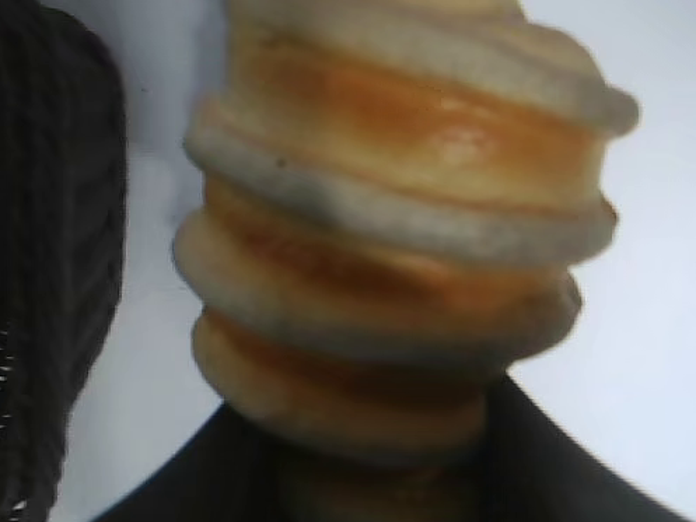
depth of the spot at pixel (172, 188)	32.6 cm.
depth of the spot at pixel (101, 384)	35.9 cm.
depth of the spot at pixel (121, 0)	30.8 cm.
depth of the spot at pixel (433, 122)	7.8 cm.
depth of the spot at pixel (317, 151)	8.0 cm.
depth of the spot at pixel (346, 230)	8.0 cm.
